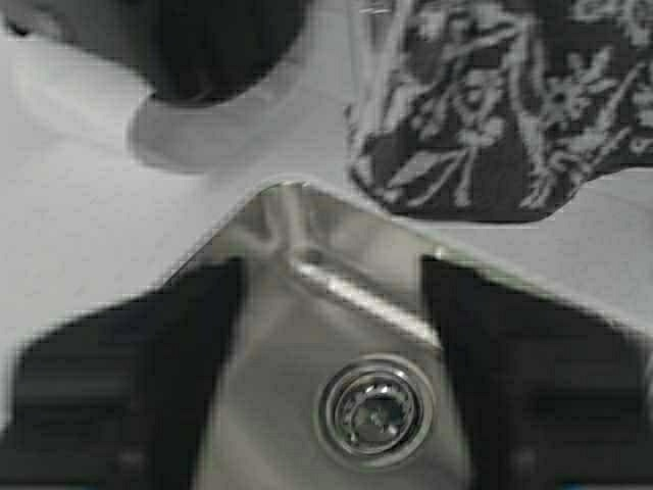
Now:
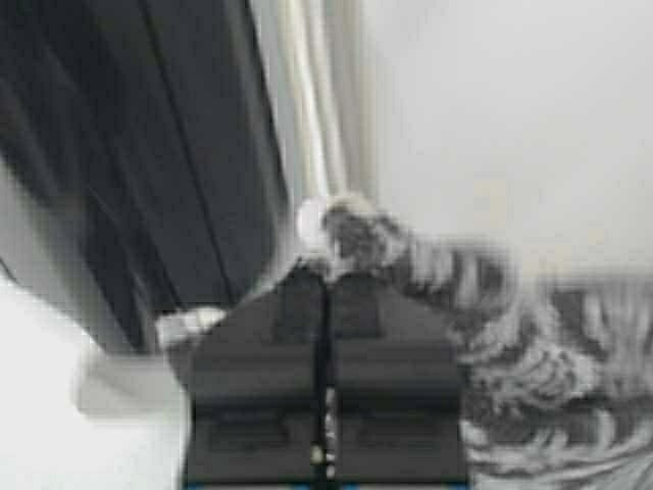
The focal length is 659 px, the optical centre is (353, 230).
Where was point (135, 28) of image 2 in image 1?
out of view
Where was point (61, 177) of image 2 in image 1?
out of view
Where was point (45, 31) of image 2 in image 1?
out of view
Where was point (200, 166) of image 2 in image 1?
out of view
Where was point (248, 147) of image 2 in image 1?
out of view
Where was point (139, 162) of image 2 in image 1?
out of view
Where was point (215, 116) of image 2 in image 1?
out of view
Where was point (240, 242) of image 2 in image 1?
out of view
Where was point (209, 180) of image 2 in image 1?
out of view
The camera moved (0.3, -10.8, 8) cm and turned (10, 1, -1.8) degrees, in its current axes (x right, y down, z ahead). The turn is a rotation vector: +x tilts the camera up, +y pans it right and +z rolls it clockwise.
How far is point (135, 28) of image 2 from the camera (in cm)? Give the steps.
Match in image 1: out of view, so can't triangulate
Depth by eye ≈ 30.7 cm
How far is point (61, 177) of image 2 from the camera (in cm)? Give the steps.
Match in image 1: out of view, so can't triangulate
Depth by eye ≈ 30.7 cm
